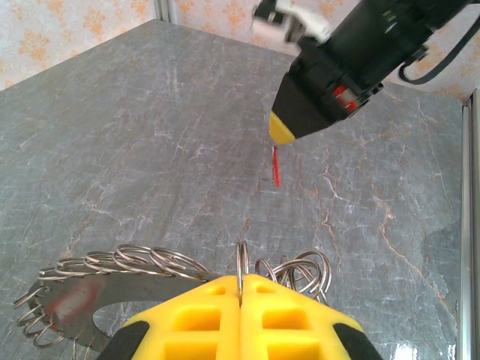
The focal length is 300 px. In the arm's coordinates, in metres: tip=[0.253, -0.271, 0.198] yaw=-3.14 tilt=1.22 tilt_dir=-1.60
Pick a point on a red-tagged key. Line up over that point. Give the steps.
Red-tagged key: at (275, 155)
Spot straight below the gripper: below the picture
Offset right in the picture ≈ 0.058 m
Offset up in the picture ≈ 0.266 m
Picture right, in the arm's axes = (cos(yaw), sin(yaw)) = (cos(-3.14), sin(-3.14)) = (-1.000, -0.002)
Picture up, in the arm's axes = (-sin(yaw), cos(yaw)) = (0.002, -1.000)
Move = offset right * picture right + offset up * picture up = 0.058 * (-1.000, -0.002) + 0.266 * (0.002, -1.000) = (-0.057, -0.266) m
Goal = tip + move = (0.253, -0.271) + (-0.057, -0.266) = (0.196, -0.537) m
Distance to move = sqrt((-0.057)^2 + (-0.266)^2) = 0.272 m
Already lined up (within 0.02 m)? 0.272 >= 0.02, so no
